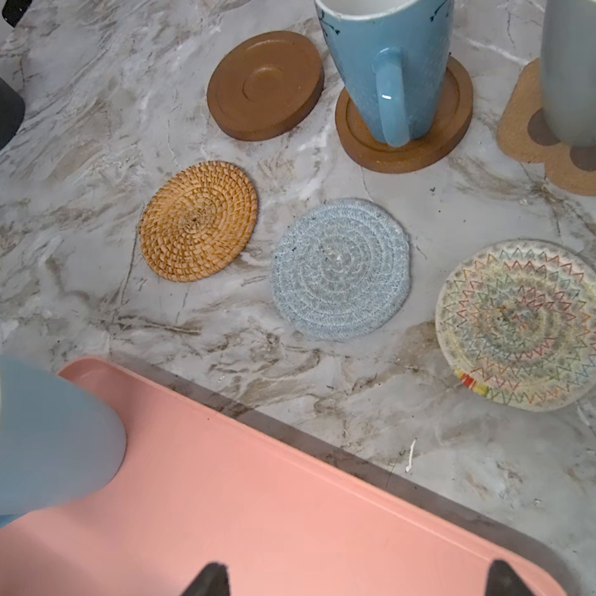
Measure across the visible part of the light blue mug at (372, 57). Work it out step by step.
Actual size ≈ 7.2 cm
Edge pixels: (332, 57), (447, 57)
Apparent size = 447 - 332 = 115 px
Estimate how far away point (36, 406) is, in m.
0.230
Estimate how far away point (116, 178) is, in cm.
39.7
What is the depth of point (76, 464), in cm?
25.7
